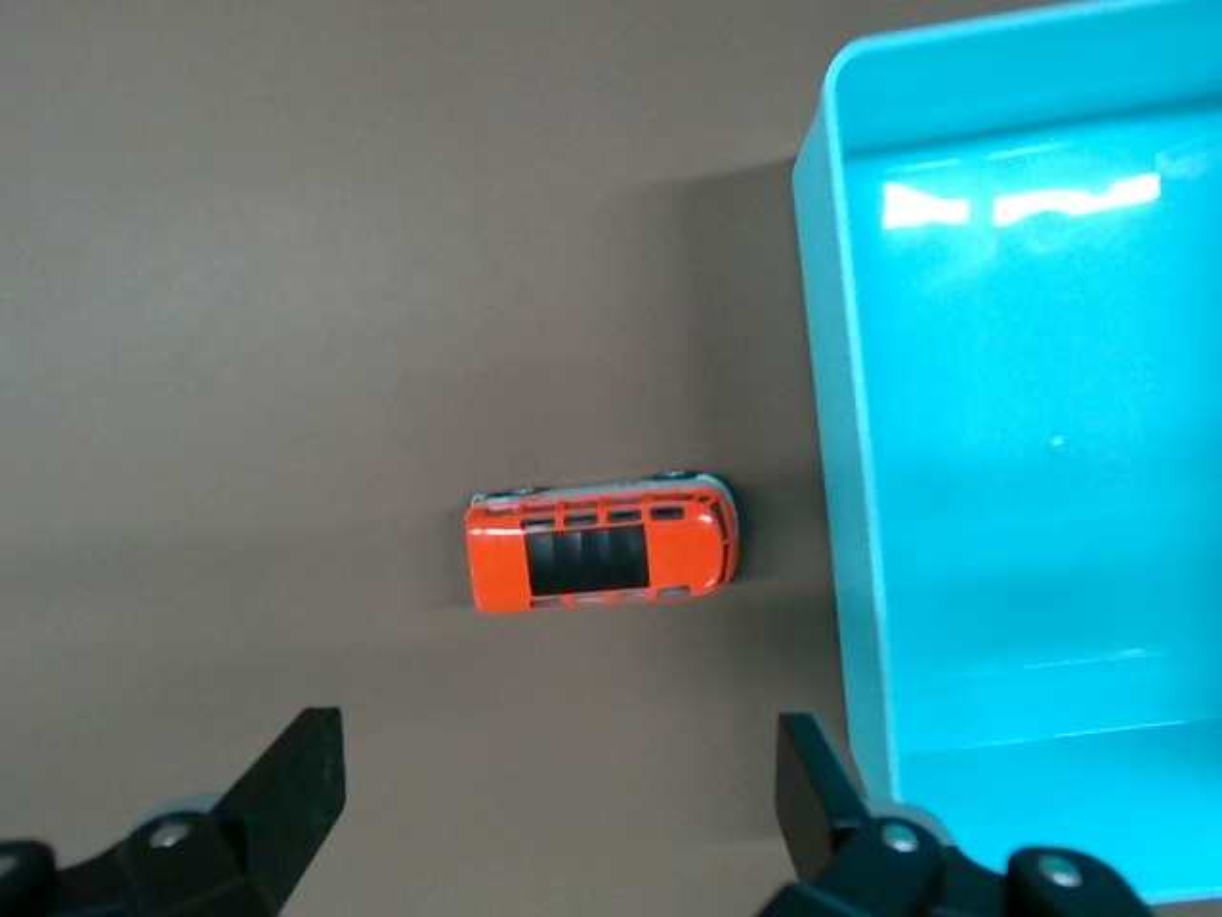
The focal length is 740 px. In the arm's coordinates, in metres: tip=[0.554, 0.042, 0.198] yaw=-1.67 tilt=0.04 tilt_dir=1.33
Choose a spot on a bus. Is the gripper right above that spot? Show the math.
Bus: pixel (600, 554)
Where the gripper would land: (600, 565)
Offset right in the picture ≈ 0.001 m
Offset up in the picture ≈ 0.004 m
Picture right, in the arm's axes = (cos(yaw), sin(yaw)) = (cos(-1.67), sin(-1.67)) = (-0.099, -0.995)
Picture up, in the arm's axes = (-sin(yaw), cos(yaw)) = (0.995, -0.099)
Move = offset right × picture right + offset up × picture up = 0.001 × (-0.099, -0.995) + 0.004 × (0.995, -0.099) = (0.004, -0.001) m
New position = tip + move = (0.554, 0.042) + (0.004, -0.001) = (0.558, 0.041) m
Distance to move = √(0.004² + (-0.001)²) = 0.004 m
Lined up (within 0.02 m)? 0.004 < 0.02, so yes
